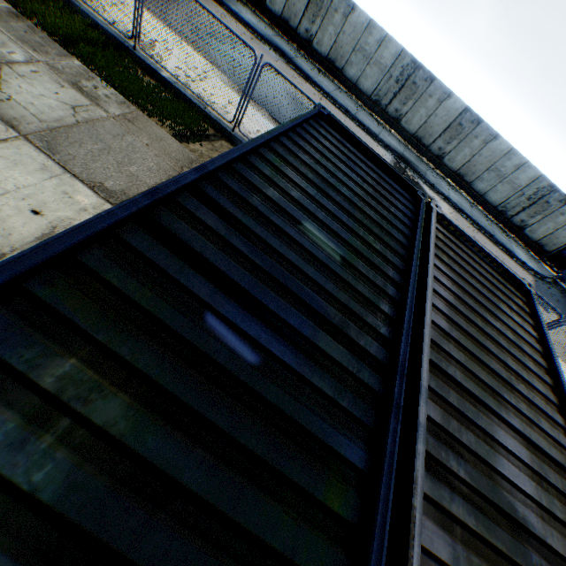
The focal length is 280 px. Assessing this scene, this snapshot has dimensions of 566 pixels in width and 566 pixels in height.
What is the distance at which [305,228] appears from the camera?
3.02 meters

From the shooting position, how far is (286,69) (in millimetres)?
15492

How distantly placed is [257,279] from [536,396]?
3.86 meters

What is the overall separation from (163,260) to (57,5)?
1114 centimetres

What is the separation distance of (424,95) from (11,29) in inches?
742

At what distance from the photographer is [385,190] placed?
471cm

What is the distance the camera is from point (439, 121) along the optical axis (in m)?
17.4

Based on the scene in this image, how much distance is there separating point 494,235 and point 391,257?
18346 mm

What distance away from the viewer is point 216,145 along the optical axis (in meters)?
8.41

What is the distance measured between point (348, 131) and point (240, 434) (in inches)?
201

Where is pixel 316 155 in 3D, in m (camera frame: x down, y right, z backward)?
(-1.84, 0.48, -4.08)

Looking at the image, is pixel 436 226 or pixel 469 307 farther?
pixel 436 226

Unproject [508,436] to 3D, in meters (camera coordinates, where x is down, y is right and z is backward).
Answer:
(1.52, 2.23, -2.80)

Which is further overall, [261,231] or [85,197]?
[85,197]

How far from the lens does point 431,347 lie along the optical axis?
3002 millimetres

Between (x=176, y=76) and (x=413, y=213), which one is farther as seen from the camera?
(x=176, y=76)

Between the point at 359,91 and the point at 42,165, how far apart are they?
18885 mm

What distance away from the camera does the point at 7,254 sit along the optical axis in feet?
13.5

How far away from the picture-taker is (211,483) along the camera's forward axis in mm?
1428

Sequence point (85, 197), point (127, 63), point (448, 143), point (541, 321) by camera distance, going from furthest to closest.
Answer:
point (448, 143), point (127, 63), point (85, 197), point (541, 321)

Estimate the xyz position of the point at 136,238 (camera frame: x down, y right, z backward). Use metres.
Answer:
(-0.31, -1.01, -1.95)

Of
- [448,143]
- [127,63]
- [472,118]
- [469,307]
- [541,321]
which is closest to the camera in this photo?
[469,307]

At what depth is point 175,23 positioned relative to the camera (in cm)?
1161
